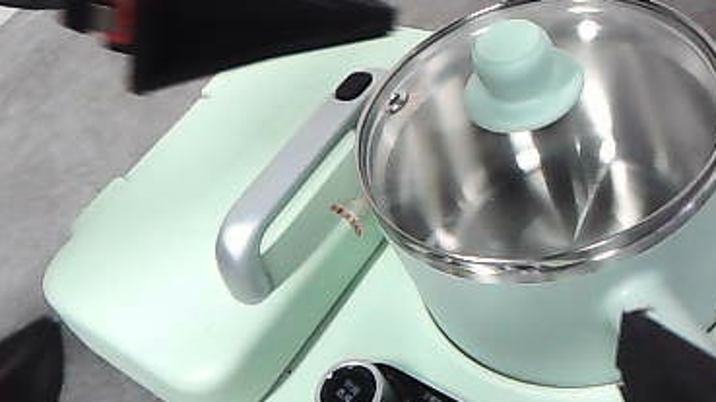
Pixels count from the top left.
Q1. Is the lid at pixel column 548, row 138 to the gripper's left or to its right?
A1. right

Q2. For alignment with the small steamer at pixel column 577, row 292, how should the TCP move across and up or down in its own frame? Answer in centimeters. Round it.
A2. 9 centimeters to the right, 10 centimeters down

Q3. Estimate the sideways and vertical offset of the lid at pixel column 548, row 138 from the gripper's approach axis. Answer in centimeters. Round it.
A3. 8 centimeters to the right, 6 centimeters down

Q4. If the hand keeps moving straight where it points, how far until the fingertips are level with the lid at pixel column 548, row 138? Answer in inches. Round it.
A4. 9 inches

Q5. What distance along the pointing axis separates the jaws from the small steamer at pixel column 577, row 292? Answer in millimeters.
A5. 177 millimeters

